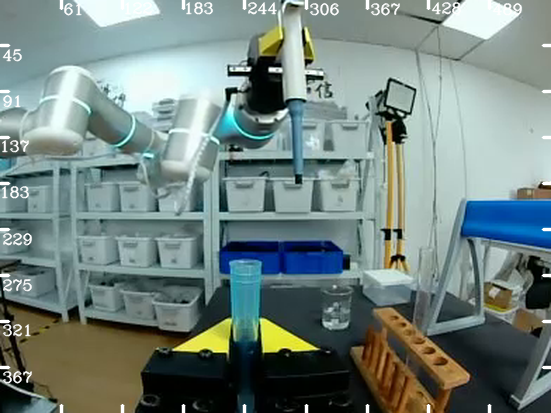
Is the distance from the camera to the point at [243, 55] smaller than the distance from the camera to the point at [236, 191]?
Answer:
no
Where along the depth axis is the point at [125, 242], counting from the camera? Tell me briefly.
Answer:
2.0 meters from the camera.
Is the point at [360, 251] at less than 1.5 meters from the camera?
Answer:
no
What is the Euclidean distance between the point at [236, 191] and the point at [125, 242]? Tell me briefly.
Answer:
About 0.9 meters.
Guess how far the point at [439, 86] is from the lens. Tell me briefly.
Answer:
Estimated at 2.6 meters.
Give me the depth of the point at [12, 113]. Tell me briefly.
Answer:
About 0.4 meters from the camera.
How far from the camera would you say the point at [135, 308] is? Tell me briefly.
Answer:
About 2.0 meters.
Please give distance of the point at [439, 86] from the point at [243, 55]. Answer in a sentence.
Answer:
They're about 2.1 meters apart.
